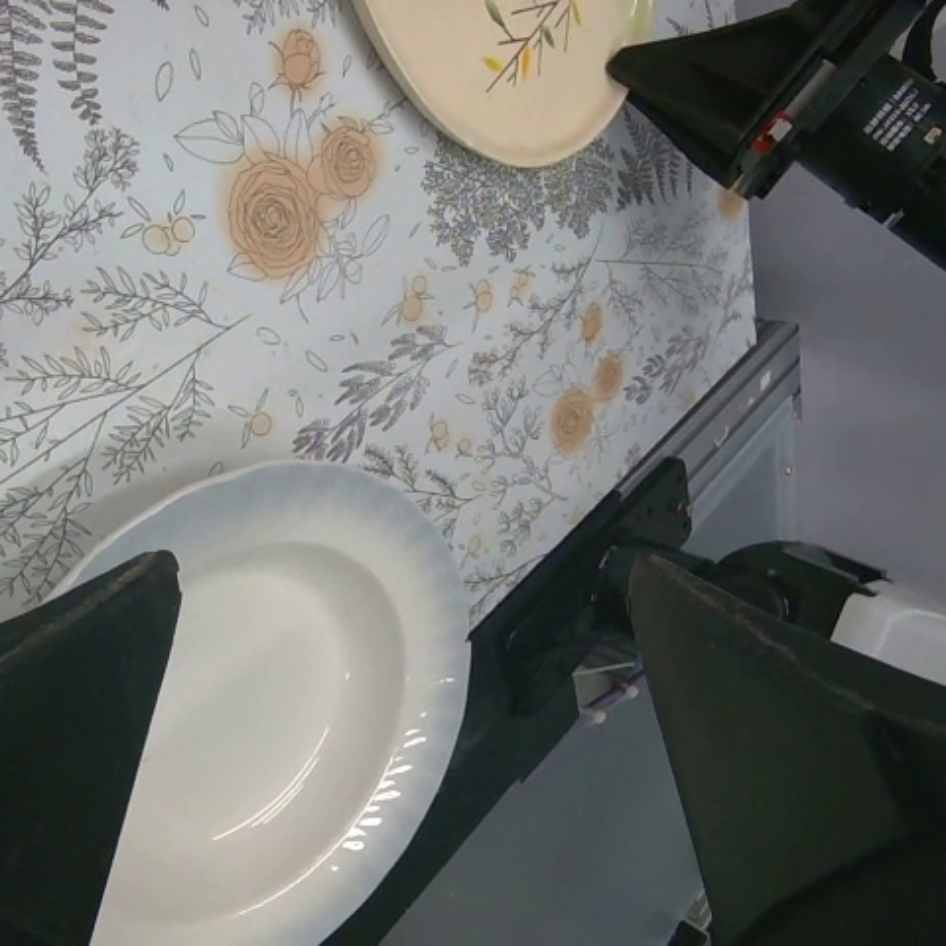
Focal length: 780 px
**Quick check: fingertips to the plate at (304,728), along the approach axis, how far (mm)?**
Looks like 48 millimetres.

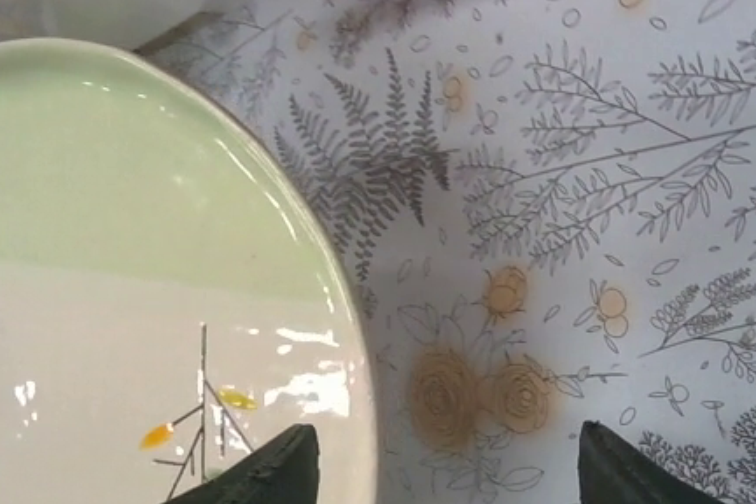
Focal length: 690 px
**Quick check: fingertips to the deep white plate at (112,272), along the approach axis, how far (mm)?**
Looks like 66 millimetres.

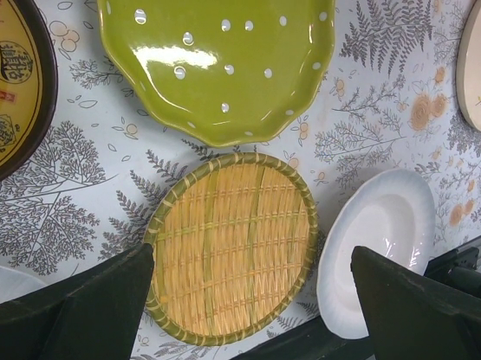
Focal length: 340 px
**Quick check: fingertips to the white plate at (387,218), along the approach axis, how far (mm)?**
Looks like 187 millimetres.

